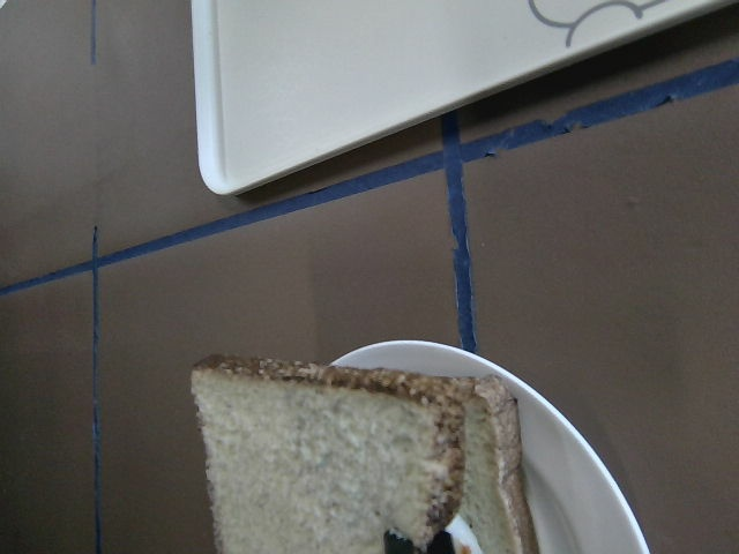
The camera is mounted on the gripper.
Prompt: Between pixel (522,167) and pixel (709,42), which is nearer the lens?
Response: pixel (709,42)

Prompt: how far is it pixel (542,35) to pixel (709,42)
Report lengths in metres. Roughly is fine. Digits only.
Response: 0.07

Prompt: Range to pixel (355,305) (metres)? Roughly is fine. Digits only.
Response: 0.31

